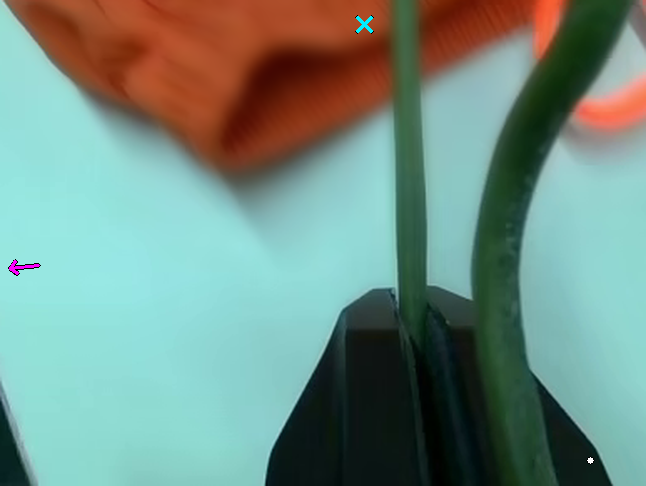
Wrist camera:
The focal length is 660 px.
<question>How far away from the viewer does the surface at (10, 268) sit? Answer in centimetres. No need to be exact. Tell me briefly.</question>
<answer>Somewhere near 15 cm.</answer>
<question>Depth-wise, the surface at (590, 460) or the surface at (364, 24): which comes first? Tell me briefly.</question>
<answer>The surface at (590, 460), I think.</answer>
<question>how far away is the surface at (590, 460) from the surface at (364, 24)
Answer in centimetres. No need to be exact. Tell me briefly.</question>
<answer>approx 10 cm</answer>
